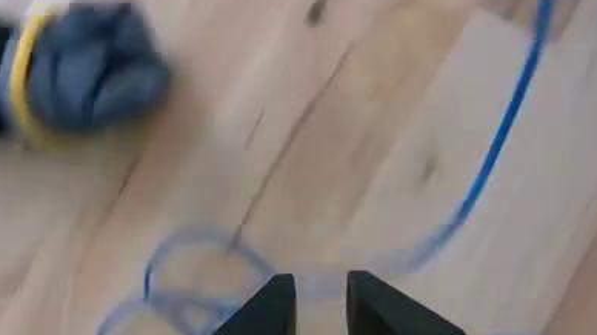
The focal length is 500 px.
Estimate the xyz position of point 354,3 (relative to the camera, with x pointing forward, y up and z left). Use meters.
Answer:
(0.269, 0.085, -0.029)

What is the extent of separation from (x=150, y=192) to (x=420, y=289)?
0.142 meters

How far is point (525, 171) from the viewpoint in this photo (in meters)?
0.244

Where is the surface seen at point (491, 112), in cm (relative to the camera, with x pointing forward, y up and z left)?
(25.2, 2.6, -9.4)

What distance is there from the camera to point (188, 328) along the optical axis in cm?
23.5

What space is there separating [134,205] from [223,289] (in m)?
0.064

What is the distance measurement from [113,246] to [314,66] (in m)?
0.138

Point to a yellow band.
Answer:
[23, 71]

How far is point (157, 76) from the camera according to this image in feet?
0.783

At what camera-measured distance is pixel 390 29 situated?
264 mm

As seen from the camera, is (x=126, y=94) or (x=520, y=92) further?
(x=520, y=92)

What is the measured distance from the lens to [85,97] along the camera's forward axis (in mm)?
217

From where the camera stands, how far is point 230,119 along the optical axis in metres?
0.258

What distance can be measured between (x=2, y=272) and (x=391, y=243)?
7.85 inches

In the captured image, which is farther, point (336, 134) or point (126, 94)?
point (336, 134)

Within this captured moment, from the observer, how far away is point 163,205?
250 millimetres

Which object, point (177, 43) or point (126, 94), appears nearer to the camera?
point (126, 94)

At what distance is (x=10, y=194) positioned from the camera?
0.836 ft
